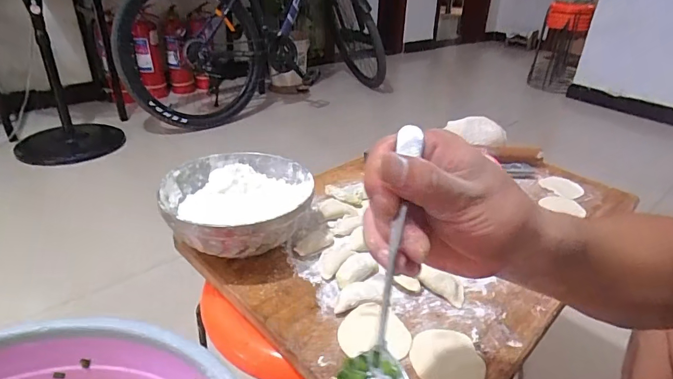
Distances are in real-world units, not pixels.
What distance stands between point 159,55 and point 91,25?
1.051 feet

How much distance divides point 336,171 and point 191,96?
2.034 meters

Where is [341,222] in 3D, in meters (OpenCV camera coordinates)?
(0.008, 0.043, 0.547)

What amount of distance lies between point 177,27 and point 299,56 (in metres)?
0.700

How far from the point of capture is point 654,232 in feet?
1.081

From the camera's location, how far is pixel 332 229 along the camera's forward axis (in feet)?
1.790

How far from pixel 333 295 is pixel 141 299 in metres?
0.966

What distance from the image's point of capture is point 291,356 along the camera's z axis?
15.04 inches

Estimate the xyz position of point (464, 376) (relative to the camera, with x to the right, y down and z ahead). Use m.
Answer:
(0.112, 0.162, 0.359)

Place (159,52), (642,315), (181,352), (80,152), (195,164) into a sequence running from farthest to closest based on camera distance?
(159,52), (80,152), (195,164), (642,315), (181,352)

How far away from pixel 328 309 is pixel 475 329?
146 millimetres

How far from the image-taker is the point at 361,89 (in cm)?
258.5

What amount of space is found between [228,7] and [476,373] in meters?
2.083

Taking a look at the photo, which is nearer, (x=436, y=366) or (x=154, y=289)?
(x=436, y=366)

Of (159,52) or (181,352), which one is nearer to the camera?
(181,352)

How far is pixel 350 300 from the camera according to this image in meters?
0.418

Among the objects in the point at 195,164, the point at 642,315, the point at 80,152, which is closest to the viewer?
the point at 642,315

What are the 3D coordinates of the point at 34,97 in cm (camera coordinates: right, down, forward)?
(-148.2, -45.3, 213.9)

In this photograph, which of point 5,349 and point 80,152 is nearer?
point 5,349

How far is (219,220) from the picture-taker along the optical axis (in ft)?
1.635

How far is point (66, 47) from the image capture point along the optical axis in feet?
7.178

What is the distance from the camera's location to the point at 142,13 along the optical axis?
2.246 m

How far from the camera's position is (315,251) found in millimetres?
499
